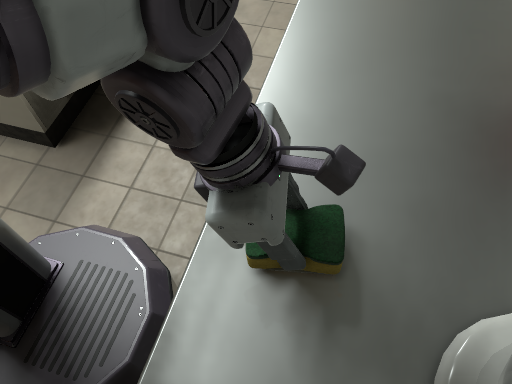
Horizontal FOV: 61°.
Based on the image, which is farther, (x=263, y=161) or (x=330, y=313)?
(x=330, y=313)

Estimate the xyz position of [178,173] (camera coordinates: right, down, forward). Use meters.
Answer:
(-0.286, -0.068, 1.599)

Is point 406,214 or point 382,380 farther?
point 406,214

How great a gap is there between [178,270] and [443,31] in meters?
1.044

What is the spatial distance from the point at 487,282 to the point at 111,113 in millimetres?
1639

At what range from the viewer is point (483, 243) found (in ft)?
1.458

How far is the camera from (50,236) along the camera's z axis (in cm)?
119.3

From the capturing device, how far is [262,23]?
2.051 metres

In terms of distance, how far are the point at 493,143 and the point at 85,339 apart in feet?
3.140

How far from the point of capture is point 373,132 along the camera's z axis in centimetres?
53.1

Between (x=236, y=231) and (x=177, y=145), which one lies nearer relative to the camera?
(x=177, y=145)

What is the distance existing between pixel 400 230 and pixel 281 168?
20.2cm

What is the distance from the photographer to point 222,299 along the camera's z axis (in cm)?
42.6

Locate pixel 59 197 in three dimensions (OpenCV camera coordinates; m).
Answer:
(-0.711, 0.020, 1.566)

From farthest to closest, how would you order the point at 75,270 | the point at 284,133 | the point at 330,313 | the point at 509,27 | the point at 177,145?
the point at 75,270, the point at 509,27, the point at 330,313, the point at 284,133, the point at 177,145

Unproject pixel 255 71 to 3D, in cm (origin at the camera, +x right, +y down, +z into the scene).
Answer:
(-0.2, -52.2, 187.5)

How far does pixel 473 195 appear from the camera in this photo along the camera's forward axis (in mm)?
476

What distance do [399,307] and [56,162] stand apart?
1.550 meters

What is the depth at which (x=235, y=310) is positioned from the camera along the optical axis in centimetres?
41.9

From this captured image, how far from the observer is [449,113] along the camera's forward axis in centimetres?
54.1

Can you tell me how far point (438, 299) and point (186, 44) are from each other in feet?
1.143

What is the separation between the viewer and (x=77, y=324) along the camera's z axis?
1.056 m

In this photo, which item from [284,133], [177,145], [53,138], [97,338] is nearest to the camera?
[177,145]
